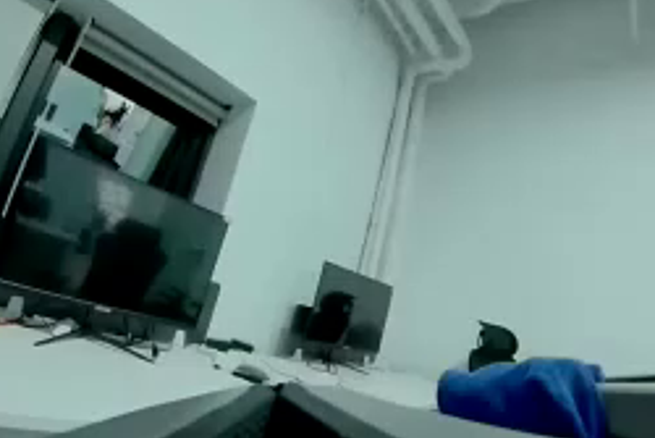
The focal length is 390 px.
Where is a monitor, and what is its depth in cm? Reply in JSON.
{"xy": [98, 237], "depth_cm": 95.2}
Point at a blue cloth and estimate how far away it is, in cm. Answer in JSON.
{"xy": [546, 397], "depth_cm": 18.6}
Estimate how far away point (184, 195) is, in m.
1.694
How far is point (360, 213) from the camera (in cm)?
220.9
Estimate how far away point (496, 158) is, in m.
2.238
